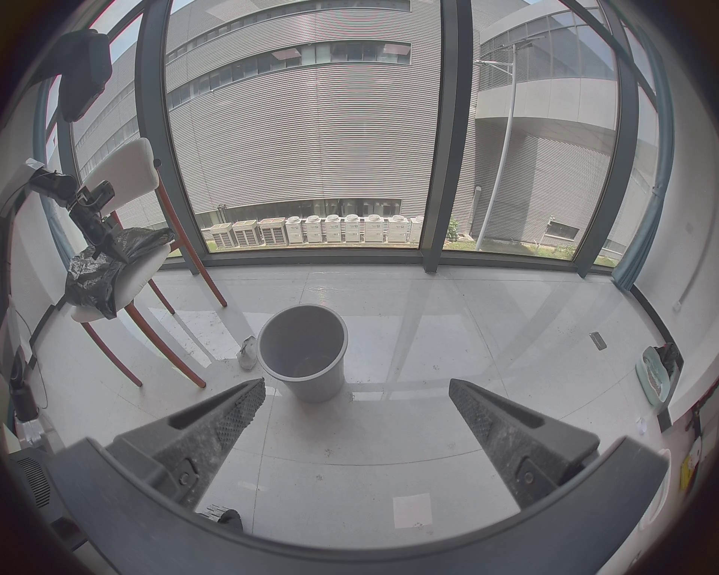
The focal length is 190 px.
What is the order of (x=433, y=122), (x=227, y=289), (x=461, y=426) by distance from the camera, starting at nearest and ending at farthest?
1. (x=461, y=426)
2. (x=433, y=122)
3. (x=227, y=289)

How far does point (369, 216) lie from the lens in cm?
100.0

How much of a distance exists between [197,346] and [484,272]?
1.526 meters

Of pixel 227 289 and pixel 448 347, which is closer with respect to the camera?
pixel 448 347

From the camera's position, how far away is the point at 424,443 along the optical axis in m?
0.445

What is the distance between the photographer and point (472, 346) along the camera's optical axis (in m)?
0.681

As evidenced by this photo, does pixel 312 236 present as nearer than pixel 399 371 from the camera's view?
No

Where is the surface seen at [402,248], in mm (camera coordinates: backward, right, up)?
(-1120, 257, 233)

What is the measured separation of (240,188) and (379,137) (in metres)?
0.741

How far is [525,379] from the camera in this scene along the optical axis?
1.800ft

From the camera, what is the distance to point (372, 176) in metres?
0.860

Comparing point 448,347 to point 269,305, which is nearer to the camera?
point 448,347

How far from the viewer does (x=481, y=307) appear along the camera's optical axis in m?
0.833

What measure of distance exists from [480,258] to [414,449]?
107.2cm

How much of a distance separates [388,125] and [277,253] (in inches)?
35.24

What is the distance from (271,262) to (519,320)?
1.362 meters

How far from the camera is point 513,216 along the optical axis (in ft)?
3.058

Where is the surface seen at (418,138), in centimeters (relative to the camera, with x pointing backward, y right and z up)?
(-73.5, 27.3, 68.8)

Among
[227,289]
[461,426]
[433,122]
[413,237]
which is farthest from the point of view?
[413,237]

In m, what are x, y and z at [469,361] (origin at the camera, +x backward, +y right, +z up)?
(-0.635, 0.410, -0.268)

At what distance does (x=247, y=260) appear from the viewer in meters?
1.077

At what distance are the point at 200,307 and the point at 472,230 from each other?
1543 millimetres

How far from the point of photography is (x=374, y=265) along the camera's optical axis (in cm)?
108.3
